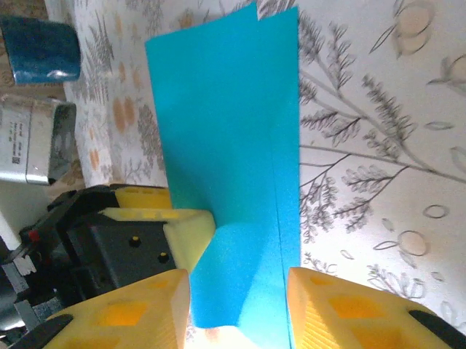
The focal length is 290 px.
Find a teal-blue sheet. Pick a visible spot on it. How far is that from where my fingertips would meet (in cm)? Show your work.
Where the fingertips would meet: pixel (238, 282), depth ≈ 9.3 cm
Teal-blue sheet: pixel (223, 74), depth ≈ 15.1 cm
Forward = object depth - fingertip depth = 15.1 - 9.3 = 5.8 cm
Right of the fingertips ≈ -0.7 cm
Down from the fingertips ≈ -8.9 cm
Total distance = √(forward² + right² + down²) = √(5.8² + (-0.7)² + (-8.9)²) = 10.6 cm
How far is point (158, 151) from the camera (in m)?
0.254
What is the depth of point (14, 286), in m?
0.129
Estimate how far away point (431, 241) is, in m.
0.090
